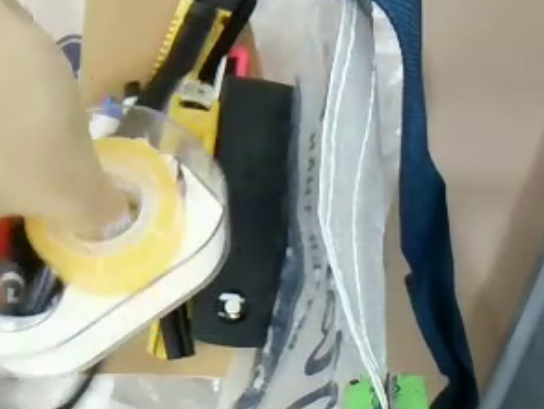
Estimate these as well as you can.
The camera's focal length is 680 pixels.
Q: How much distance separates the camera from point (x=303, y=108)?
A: 23 centimetres.
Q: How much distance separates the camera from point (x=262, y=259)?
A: 22 centimetres.
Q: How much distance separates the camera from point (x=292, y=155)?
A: 23 centimetres.
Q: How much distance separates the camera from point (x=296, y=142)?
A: 23 centimetres.
